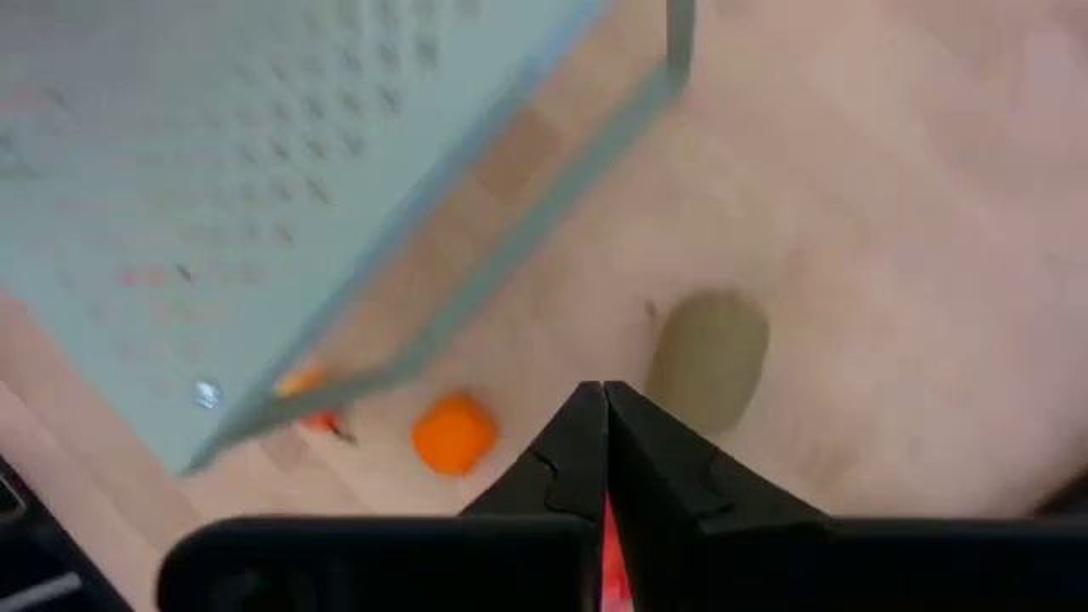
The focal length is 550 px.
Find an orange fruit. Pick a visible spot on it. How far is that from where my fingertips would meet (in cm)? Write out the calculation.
Where the fingertips would meet: pixel (599, 402), depth ≈ 10.9 cm
Orange fruit: pixel (454, 430), depth ≈ 28.6 cm
Forward = object depth - fingertip depth = 28.6 - 10.9 = 17.7 cm
Right of the fingertips ≈ -5.8 cm
Down from the fingertips ≈ 4.5 cm
Distance = √(forward² + right² + down²) = √(17.7² + (-5.8)² + 4.5²) = 19.2 cm
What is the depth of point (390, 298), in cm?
31.5
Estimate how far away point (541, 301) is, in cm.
29.5
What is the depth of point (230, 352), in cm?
16.2
